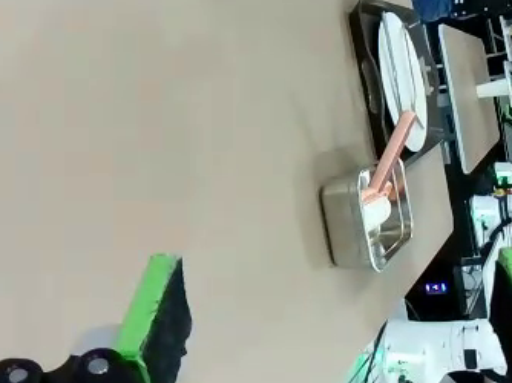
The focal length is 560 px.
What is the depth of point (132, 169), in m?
0.39
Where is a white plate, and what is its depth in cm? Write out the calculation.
Pixel: (406, 63)
Edges: (385, 12), (419, 149)
Size in pixels = √((419 - 385)² + (149 - 12)²) = 141 px
Real size ≈ 25.6 cm
Depth = focal length × real size / size in pixels = 560 × 25.6 / 141 = 101.7 cm
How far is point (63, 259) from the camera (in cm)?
31.5
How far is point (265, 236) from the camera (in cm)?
53.7
